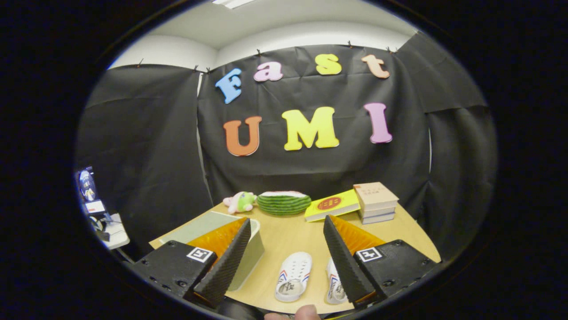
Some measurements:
Suppose the camera sits at the origin with axes x right, y down, z forward. Where, in centimetres, is the yellow book? (21.0, 22.2, 66.3)
What is the camera-relative position of the small plush toy, in centimetres, with the axes x right, y down, z forward? (-28.4, 24.6, 79.4)
